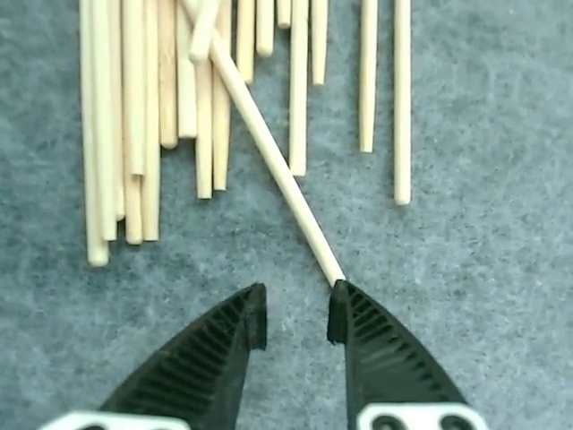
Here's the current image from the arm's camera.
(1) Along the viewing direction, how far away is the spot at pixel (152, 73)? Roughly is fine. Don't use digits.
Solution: One hundred forty-three millimetres
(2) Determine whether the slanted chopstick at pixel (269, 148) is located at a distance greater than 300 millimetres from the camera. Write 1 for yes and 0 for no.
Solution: 0
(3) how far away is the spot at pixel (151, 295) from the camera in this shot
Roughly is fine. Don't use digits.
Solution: One hundred forty-four millimetres
